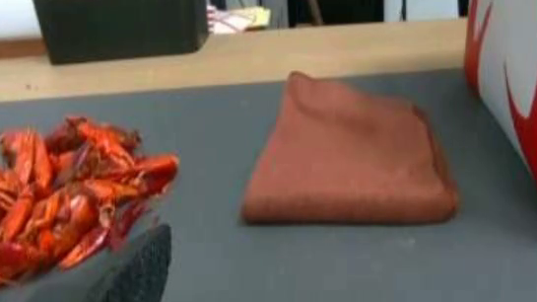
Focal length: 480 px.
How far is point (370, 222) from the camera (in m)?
0.33
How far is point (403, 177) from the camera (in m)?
0.35
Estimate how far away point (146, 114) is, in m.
0.53
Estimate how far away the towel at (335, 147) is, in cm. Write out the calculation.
Physical span ≈ 13.9 cm
Edges: (265, 147), (440, 149)
Apparent span = √((440 - 265)² + (149 - 147)²) = 175 px
Distance from the camera = focal length · physical span / apparent span = 480 · 13.9 / 175 = 38.1 cm
